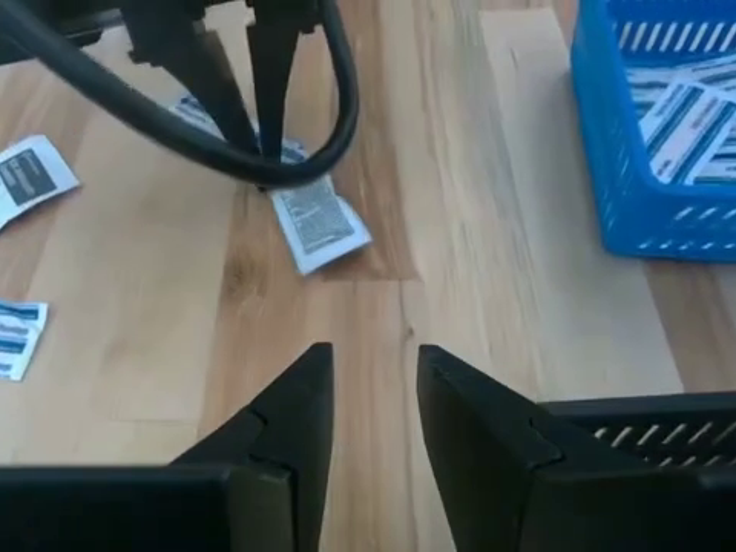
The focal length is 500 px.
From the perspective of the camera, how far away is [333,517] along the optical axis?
164mm

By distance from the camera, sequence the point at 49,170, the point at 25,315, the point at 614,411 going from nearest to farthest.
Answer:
the point at 614,411
the point at 25,315
the point at 49,170

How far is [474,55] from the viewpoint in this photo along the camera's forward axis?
11.10 inches

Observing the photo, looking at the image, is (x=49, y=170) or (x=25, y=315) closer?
(x=25, y=315)

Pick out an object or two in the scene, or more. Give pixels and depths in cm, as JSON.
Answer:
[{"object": "blue basket", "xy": [696, 169], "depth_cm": 22.8}]

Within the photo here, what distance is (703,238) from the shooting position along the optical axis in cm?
19.3

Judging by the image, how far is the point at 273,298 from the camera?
206 millimetres

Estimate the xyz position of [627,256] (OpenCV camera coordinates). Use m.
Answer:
(0.107, -0.008, 0.214)

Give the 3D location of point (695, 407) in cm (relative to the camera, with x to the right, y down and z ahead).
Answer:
(8.0, 3.2, 12.8)

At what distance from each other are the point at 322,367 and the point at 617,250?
162 millimetres

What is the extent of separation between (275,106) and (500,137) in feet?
0.365

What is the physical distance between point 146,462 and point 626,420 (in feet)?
0.503

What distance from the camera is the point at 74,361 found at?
0.630 feet

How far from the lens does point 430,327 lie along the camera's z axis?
19.9cm

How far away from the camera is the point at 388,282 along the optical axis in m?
0.209

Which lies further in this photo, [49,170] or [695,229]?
[49,170]

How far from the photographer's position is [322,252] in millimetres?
211

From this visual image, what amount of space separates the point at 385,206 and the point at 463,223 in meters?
0.036
